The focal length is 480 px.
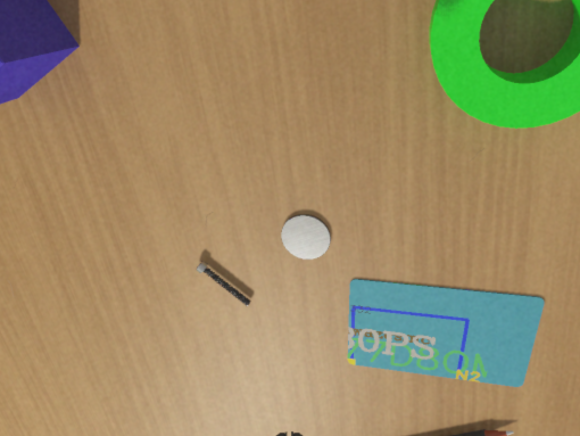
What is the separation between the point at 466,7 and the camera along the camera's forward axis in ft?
0.500

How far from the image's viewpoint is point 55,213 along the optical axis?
253 mm

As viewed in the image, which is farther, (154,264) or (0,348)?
(0,348)

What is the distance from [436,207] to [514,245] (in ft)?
0.121

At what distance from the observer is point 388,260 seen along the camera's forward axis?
0.221 m

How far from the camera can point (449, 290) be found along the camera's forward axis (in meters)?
0.220

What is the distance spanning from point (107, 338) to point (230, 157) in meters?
0.149

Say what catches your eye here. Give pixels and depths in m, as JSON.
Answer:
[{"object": "coin", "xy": [306, 236], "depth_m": 0.223}, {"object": "bolt", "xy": [222, 282], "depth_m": 0.243}, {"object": "card", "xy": [442, 330], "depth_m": 0.230}]

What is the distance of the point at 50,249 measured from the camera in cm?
26.6

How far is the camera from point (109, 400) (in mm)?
314

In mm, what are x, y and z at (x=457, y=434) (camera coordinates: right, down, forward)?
(90, 117, 257)

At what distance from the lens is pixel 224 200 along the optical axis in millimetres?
226

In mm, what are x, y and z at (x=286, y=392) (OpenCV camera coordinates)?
(-2, 100, 274)

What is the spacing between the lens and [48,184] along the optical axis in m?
0.246

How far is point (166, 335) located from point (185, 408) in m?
0.058

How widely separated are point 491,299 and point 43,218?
230 millimetres
